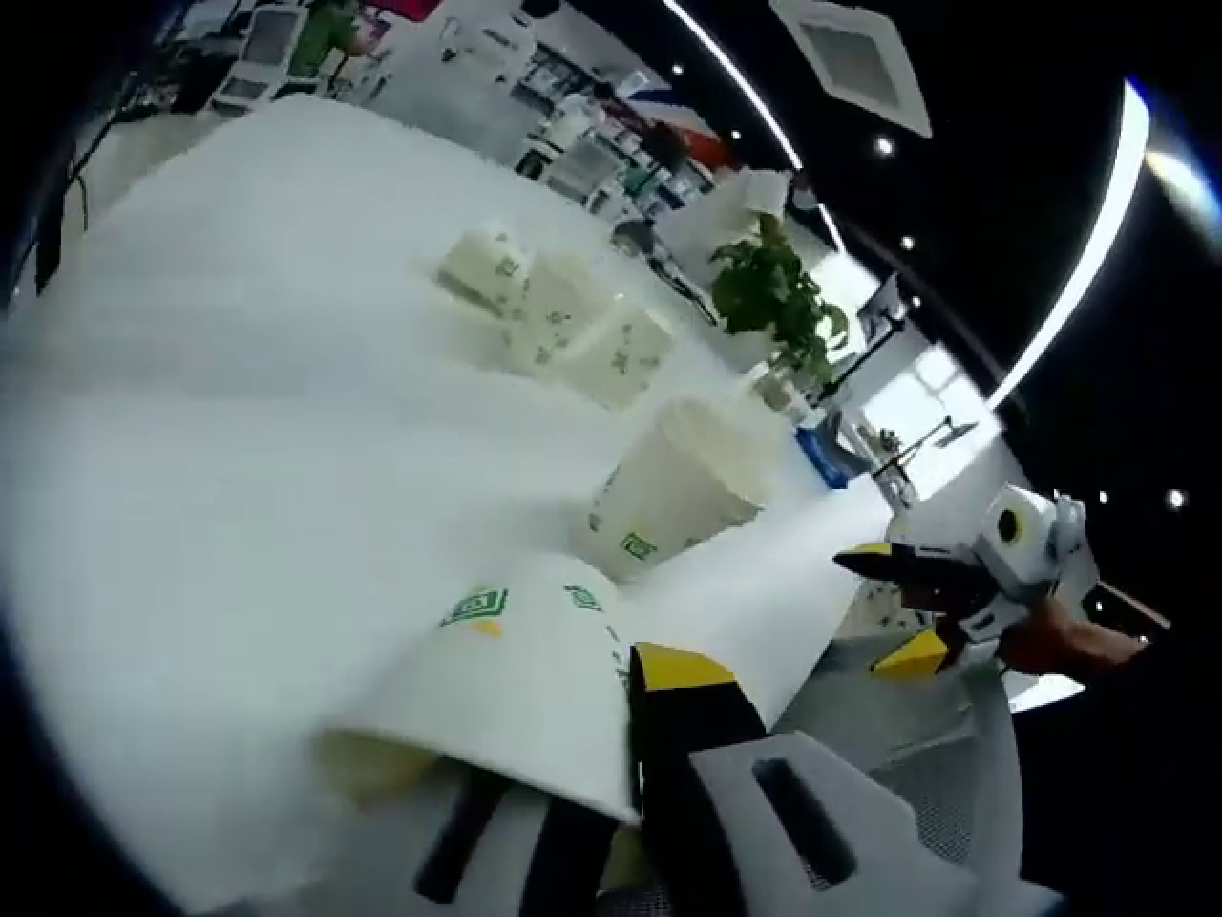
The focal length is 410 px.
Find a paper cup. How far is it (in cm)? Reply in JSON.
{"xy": [690, 482], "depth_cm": 17.7}
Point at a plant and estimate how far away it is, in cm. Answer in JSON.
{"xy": [766, 291], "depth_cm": 75.4}
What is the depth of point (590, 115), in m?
2.967
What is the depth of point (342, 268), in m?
0.228
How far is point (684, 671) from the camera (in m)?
0.087
